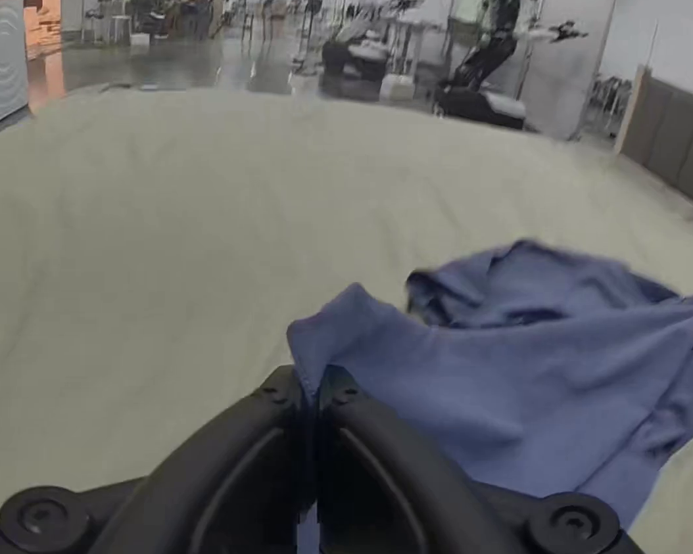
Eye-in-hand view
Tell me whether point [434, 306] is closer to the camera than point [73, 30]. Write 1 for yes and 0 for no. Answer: 1
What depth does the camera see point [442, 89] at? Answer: 2.56 meters
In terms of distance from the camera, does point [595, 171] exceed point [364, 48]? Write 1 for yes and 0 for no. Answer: 0
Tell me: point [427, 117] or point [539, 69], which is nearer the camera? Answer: point [427, 117]
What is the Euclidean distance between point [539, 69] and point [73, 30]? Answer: 7.33 meters
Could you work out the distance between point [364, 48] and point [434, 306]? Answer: 4.01 meters
